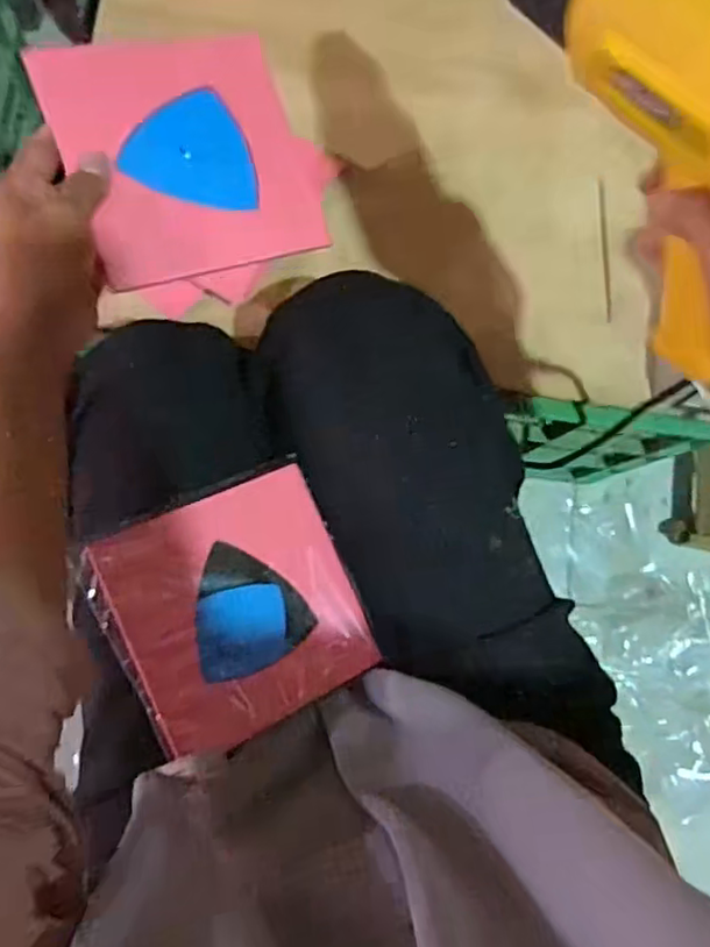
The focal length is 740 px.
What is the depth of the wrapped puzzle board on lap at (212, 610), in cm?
44.9
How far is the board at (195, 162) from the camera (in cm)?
43.7
